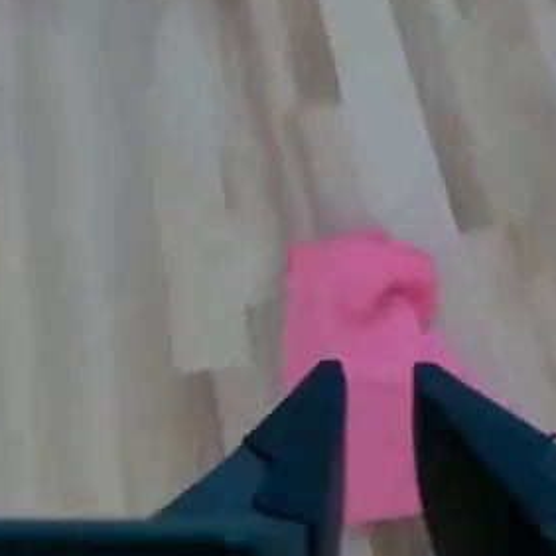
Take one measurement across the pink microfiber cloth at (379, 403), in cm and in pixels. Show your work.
Actual size ≈ 14.3 cm
Edge pixels: (335, 236), (409, 514)
Size in pixels = √((409 - 335)² + (514 - 236)²) = 288 px
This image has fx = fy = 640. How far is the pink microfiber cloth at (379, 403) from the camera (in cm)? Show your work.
Depth = focal length · actual size / size in pixels = 640 · 14.3 / 288 = 31.8 cm
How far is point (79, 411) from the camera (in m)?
0.359
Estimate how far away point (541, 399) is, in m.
0.340
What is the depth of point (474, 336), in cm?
35.2
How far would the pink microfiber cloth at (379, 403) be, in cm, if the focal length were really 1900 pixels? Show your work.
Depth = focal length · actual size / size in pixels = 1900 · 14.3 / 288 = 94.3 cm
